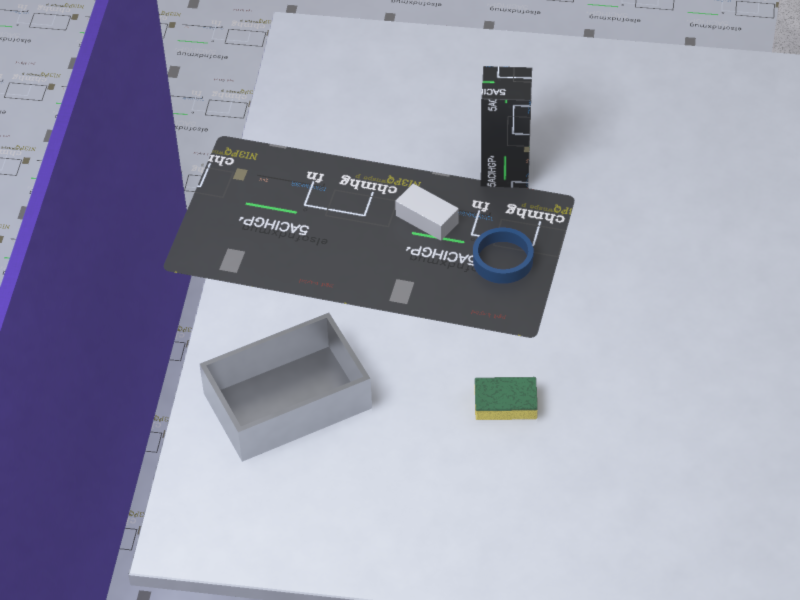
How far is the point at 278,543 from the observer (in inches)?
122.37

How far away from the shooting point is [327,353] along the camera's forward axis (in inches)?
130.55

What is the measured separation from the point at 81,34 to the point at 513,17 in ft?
2.995

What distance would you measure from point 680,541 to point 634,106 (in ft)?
2.740

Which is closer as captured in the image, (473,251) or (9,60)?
(473,251)

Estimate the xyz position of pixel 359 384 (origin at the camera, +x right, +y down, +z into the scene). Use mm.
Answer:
(-57, 120, 3197)

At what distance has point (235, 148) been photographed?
3.590 m

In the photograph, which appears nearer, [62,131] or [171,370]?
[62,131]

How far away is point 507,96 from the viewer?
337.8 centimetres

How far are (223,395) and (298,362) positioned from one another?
0.401 feet

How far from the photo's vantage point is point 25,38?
15.639 ft

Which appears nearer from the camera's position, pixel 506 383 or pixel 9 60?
pixel 506 383

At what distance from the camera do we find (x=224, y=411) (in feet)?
10.435

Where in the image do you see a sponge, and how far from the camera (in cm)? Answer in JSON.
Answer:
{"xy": [506, 398], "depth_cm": 322.3}

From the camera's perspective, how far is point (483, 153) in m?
3.467

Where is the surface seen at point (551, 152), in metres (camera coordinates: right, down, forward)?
(0.239, -0.233, 3.569)

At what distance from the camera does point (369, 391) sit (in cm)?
322.1

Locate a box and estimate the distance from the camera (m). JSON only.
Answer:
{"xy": [505, 126], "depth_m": 3.418}

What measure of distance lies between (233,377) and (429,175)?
0.501 meters
